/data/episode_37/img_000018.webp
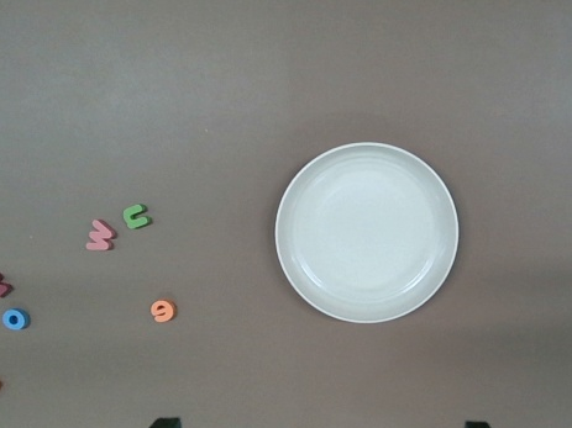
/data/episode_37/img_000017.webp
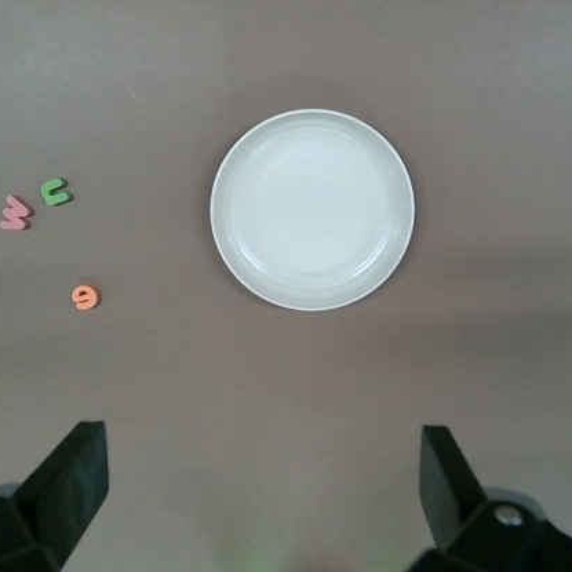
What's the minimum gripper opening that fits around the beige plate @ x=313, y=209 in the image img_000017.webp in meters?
0.20 meters
